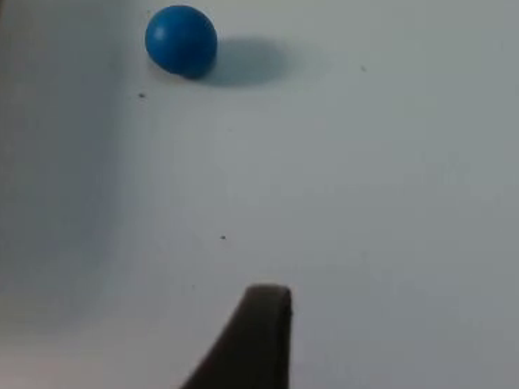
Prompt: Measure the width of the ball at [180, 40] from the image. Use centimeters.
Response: around 4.2 cm

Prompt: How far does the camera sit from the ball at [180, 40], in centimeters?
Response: around 49.1 cm

